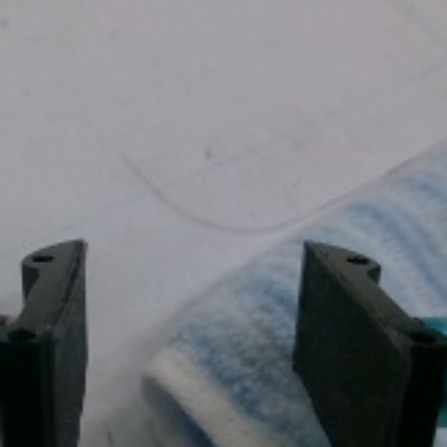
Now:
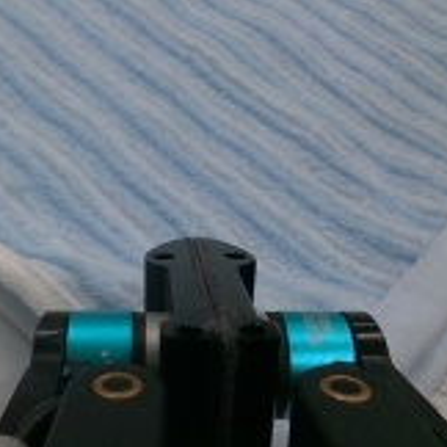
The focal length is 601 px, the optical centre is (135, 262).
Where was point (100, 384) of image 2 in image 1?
on the gripper
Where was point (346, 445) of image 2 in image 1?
on the gripper
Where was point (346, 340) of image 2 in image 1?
on the gripper
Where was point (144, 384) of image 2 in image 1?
on the gripper
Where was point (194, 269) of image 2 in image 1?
on the gripper
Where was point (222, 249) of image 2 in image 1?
on the gripper
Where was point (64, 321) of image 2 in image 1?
on the gripper
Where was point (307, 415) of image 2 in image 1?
on the gripper
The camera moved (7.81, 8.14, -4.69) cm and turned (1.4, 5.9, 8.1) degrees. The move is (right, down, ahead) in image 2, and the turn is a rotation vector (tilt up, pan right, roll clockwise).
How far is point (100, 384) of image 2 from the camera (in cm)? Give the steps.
In image 1: it moves with the camera, so can't triangulate
Depth by eye ≈ 7.2 cm
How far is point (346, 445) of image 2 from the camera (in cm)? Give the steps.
In image 1: it moves with the camera, so can't triangulate
Depth by eye ≈ 6.2 cm
